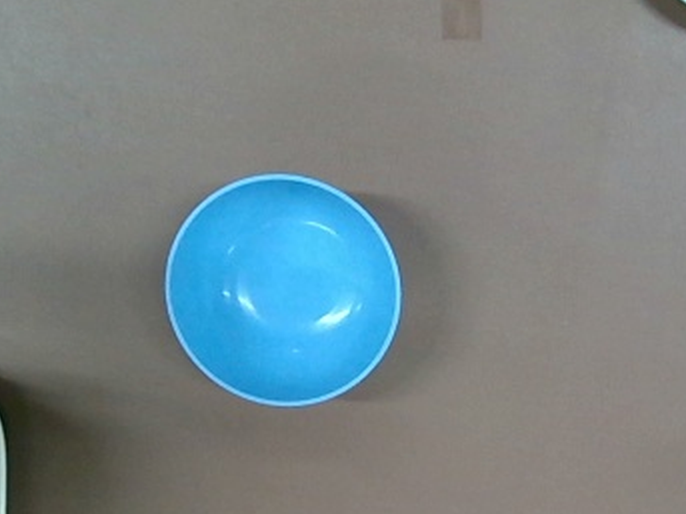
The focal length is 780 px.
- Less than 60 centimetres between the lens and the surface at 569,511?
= Yes
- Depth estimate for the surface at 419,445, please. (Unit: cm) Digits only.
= 51.3
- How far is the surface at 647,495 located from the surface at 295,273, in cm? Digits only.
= 28.1
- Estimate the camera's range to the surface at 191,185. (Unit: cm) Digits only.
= 51.4
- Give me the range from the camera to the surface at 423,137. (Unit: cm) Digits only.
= 49.1
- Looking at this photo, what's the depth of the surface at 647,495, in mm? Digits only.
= 496
